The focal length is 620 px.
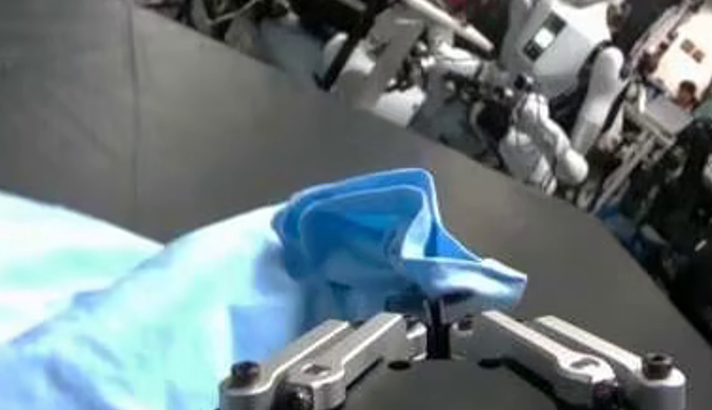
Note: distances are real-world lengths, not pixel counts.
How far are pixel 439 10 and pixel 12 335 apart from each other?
5.064 ft

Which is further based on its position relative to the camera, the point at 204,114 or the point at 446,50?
the point at 446,50

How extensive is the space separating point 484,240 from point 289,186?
20.8cm

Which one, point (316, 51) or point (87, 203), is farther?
point (316, 51)

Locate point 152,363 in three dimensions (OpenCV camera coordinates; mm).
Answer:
(-75, 58, 242)

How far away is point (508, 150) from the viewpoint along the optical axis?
6.660ft

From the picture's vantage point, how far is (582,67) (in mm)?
1870

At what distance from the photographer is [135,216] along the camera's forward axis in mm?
333

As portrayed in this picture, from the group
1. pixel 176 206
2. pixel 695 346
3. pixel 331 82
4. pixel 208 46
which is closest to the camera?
pixel 176 206

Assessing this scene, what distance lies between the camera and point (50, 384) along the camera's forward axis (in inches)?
8.65

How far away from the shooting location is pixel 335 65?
100.07 inches

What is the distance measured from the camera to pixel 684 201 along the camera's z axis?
306.2cm

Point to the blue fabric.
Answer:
(397, 239)

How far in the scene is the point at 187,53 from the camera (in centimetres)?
51.6

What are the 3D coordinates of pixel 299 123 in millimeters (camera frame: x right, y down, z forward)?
(-48, -70, 533)

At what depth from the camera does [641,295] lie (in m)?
0.699

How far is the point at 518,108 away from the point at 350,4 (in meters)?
2.364

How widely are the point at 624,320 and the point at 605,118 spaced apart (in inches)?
54.89
